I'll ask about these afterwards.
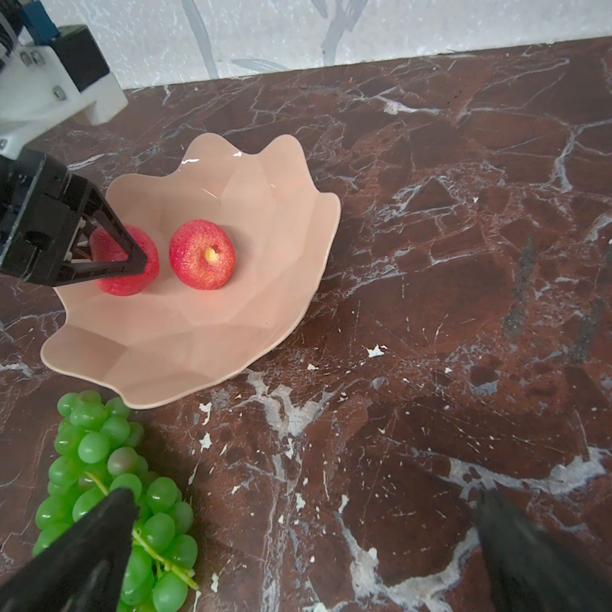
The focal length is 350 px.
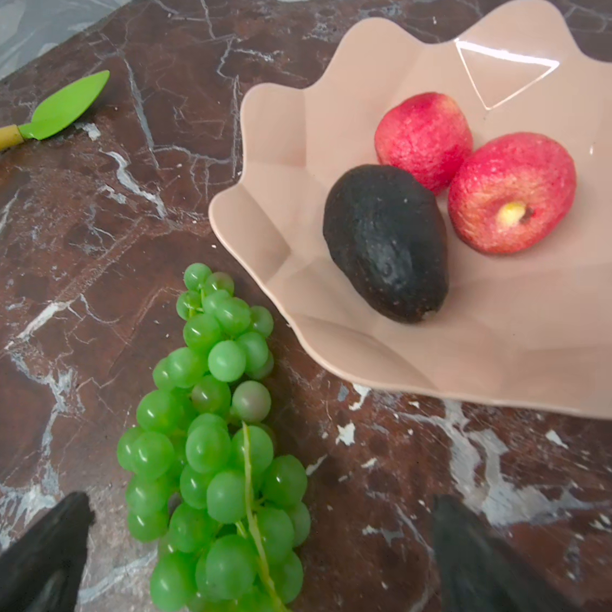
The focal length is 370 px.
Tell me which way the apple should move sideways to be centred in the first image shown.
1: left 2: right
2
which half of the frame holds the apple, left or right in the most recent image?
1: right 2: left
1
